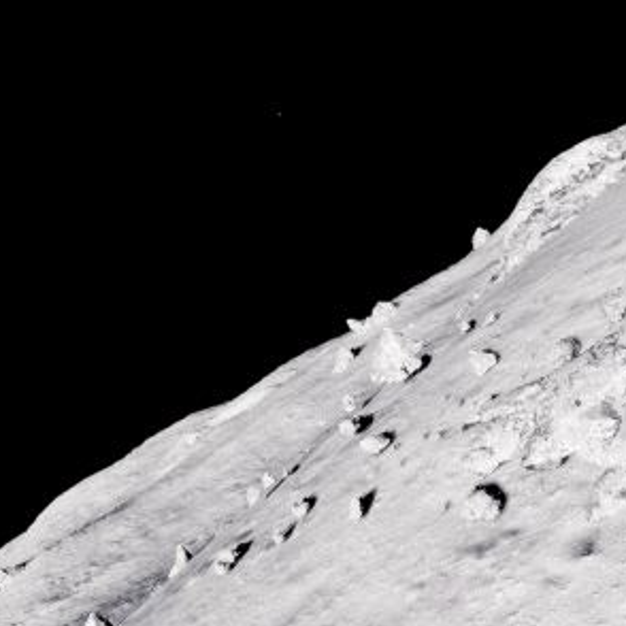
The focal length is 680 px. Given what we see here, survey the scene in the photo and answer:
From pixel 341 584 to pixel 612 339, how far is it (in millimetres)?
4933

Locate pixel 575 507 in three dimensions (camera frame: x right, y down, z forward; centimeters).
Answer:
(277, 203, 740)

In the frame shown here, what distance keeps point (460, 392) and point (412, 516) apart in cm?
318

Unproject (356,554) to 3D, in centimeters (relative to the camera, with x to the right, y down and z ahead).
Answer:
(62, 344, 1004)

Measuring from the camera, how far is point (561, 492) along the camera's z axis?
307 inches

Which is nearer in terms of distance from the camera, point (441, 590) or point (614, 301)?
point (441, 590)

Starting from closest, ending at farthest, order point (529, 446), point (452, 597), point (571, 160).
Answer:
1. point (452, 597)
2. point (529, 446)
3. point (571, 160)

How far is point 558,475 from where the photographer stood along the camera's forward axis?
810 cm

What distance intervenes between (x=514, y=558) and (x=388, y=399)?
8.36m

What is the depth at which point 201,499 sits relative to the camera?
231 feet

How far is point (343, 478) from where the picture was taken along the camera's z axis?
13.0 meters

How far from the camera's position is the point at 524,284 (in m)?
15.4

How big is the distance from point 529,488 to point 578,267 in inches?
257

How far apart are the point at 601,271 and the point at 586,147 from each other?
1145 cm

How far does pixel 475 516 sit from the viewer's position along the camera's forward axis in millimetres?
8384

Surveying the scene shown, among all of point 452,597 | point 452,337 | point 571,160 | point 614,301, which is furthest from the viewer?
point 571,160

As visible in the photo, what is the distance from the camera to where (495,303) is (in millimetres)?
15992

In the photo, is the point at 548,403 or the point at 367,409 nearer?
the point at 548,403

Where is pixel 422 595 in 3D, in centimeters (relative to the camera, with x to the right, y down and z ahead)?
(125, 321, 806)

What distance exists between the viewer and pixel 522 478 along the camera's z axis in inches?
339

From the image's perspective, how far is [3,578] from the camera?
80.0 metres

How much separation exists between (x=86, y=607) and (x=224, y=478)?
62.3ft

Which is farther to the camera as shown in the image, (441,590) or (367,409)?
(367,409)
